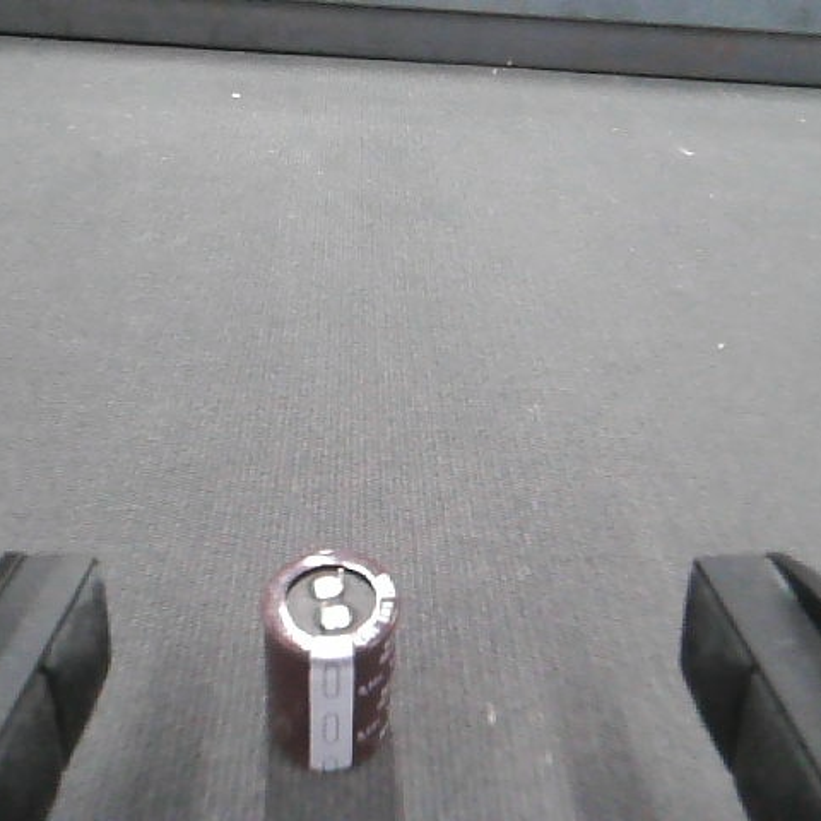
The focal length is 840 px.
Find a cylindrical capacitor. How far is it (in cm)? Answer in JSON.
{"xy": [329, 606], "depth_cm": 17.3}
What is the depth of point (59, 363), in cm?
30.7
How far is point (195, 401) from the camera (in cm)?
29.8
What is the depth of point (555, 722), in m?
0.207
